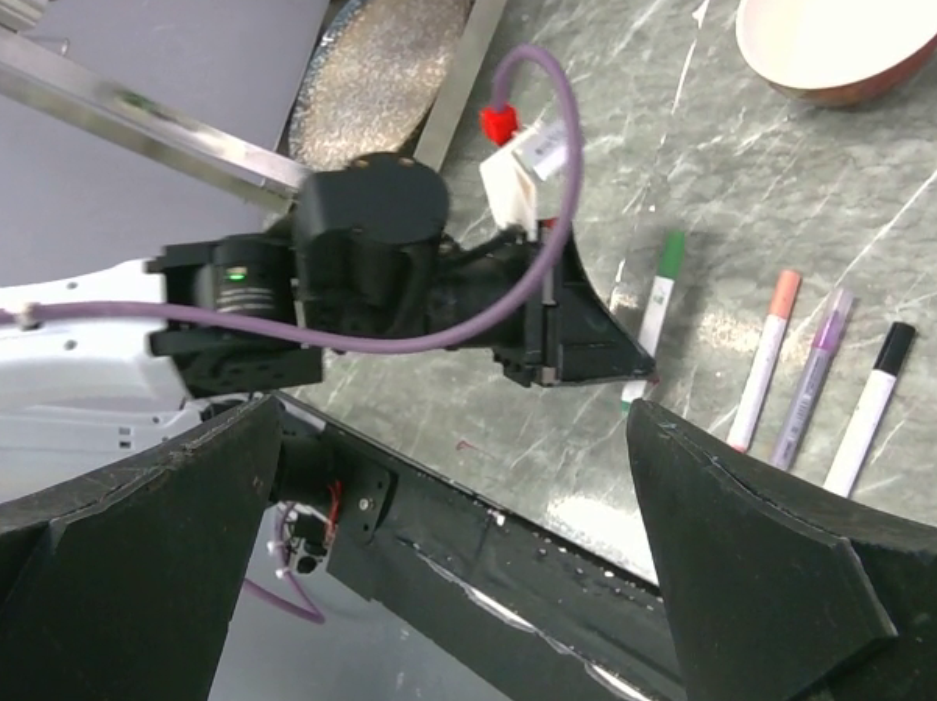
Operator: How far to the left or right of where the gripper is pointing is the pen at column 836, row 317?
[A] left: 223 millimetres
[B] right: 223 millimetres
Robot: [B]
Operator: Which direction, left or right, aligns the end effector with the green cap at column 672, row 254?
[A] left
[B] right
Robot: [B]
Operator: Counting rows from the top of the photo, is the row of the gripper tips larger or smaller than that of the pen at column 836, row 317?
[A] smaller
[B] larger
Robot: [B]
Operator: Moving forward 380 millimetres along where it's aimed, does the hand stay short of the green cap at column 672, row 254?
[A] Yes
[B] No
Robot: [B]
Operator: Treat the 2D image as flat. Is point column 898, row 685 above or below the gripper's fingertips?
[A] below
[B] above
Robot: [A]
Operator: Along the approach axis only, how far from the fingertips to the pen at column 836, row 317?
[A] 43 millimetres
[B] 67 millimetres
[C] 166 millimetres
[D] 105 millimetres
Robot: [C]
